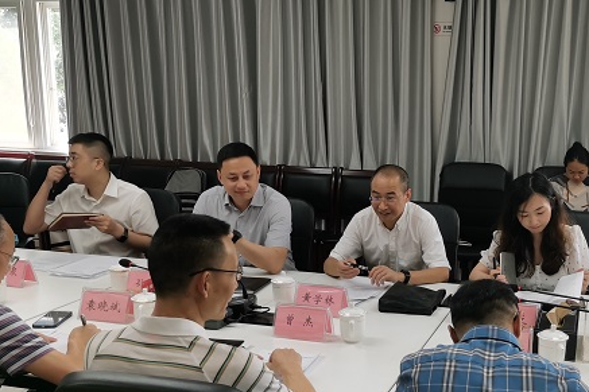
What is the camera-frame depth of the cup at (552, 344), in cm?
229.8
